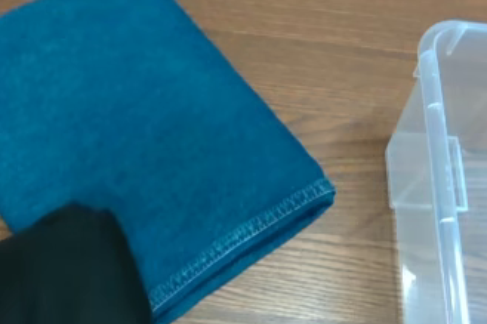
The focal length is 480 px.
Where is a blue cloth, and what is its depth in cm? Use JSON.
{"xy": [88, 101], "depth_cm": 38.8}
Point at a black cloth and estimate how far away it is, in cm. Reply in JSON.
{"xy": [39, 296], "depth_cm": 30.6}
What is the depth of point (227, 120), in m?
0.383
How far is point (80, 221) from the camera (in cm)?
31.3
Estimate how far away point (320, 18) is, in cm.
50.8
